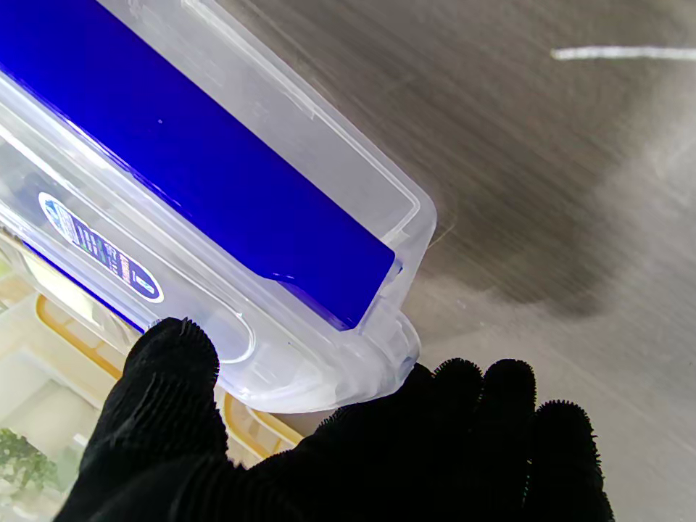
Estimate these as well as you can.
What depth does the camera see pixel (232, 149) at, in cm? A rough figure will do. 9 cm.
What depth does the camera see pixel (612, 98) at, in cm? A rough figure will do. 10 cm.
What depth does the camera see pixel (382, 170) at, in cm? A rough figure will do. 14 cm.
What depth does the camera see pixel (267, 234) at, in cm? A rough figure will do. 9 cm.
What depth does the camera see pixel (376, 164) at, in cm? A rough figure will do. 14 cm.
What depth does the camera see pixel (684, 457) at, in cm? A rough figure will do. 19 cm.
